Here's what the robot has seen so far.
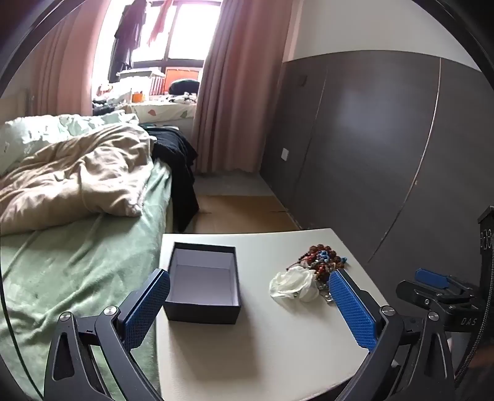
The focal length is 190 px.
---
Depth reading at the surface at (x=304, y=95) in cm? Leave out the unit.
110.2
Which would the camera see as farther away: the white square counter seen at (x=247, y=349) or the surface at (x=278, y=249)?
surface at (x=278, y=249)
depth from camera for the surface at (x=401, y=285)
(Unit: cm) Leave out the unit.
12.7
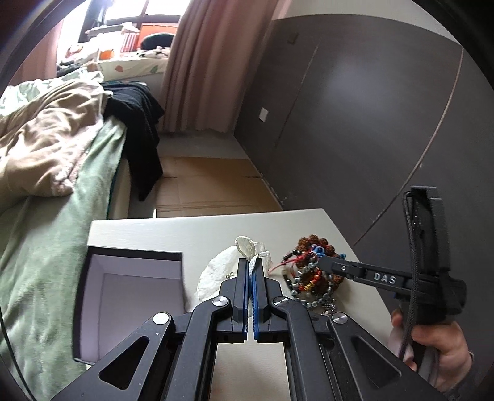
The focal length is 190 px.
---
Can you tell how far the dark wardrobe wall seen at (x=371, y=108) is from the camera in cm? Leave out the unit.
52.8
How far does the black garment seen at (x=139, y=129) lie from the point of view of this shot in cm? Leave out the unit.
59.7
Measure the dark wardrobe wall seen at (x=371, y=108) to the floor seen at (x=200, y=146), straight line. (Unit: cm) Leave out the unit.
118.0
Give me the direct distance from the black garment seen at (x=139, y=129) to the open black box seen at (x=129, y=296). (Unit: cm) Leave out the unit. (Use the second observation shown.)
66.9
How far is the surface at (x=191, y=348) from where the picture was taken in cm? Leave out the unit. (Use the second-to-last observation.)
20.4
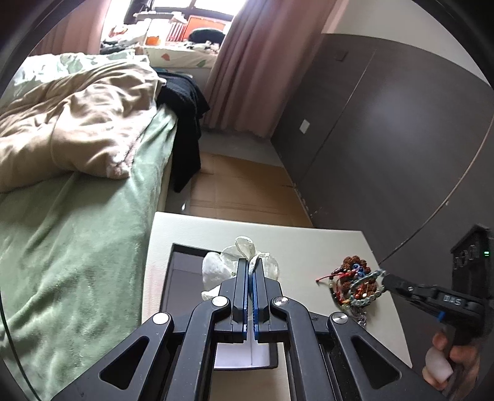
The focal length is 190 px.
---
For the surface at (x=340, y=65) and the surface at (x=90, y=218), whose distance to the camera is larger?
surface at (x=340, y=65)
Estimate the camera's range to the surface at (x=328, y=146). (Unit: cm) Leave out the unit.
97.8
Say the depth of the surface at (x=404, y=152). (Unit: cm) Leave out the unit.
54.2
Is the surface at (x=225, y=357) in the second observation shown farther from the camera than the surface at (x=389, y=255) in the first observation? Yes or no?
No
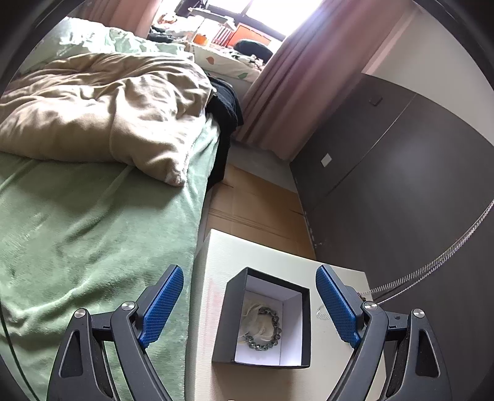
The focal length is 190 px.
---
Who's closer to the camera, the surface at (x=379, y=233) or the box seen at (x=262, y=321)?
box seen at (x=262, y=321)
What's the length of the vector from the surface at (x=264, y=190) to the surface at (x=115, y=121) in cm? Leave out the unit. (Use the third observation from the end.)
90.4
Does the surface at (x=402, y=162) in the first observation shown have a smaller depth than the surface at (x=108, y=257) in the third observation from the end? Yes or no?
No
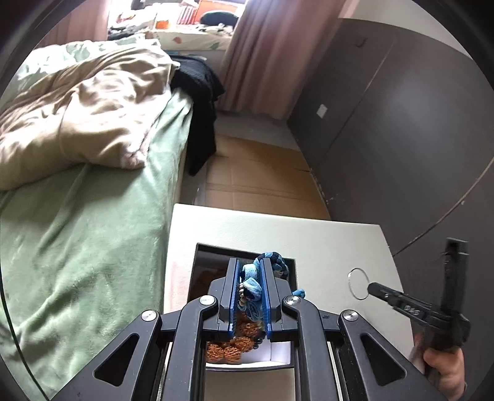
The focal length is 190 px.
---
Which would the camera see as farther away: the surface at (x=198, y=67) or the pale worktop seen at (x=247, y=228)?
surface at (x=198, y=67)
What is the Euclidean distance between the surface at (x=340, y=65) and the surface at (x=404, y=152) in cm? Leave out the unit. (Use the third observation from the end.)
74.6
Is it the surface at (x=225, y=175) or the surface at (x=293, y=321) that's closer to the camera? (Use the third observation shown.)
surface at (x=293, y=321)
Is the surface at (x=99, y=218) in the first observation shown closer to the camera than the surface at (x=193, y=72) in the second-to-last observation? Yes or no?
Yes
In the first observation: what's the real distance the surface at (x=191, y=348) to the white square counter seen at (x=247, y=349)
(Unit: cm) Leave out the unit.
7.9
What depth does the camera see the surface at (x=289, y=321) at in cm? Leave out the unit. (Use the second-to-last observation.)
23.8
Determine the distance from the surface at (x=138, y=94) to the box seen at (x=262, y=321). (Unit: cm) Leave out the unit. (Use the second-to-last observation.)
51.0
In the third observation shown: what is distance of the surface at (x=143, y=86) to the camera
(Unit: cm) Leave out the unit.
41.4
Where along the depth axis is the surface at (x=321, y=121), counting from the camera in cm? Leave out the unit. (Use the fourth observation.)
138.2
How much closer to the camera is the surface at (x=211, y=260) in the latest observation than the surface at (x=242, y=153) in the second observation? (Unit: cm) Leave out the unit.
126.1
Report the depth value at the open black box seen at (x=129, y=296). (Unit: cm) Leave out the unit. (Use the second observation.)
16.6
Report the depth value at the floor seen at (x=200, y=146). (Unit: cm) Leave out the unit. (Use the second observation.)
135.9
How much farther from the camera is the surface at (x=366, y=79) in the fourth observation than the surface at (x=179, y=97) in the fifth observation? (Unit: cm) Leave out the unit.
52.9
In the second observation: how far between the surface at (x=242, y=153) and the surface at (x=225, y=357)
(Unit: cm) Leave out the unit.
143.8
